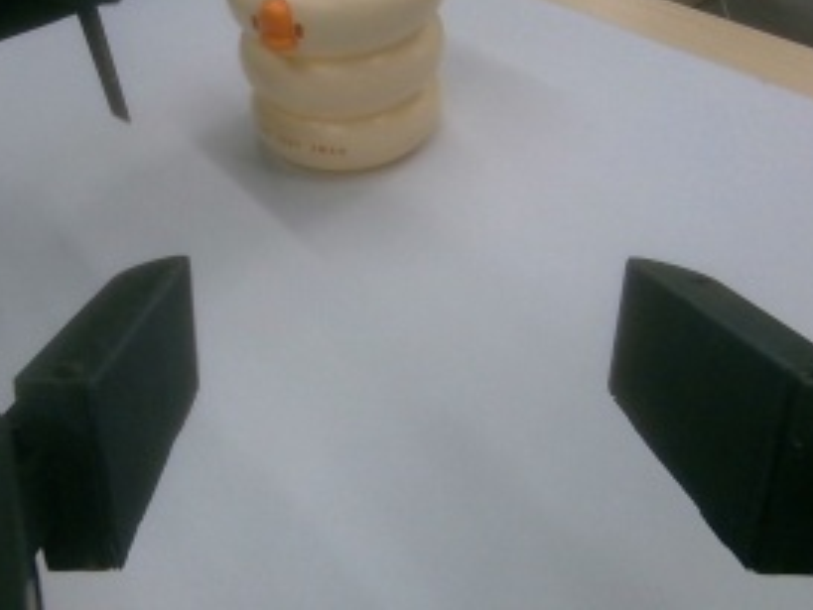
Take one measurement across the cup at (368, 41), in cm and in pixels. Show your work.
Physical size ~ 9.4 cm
Opposite edges: (242, 41), (442, 41)
Size in pixels = 442 - 242 = 200 px
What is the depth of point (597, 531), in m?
0.203
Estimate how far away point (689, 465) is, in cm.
8.4
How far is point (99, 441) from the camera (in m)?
0.067
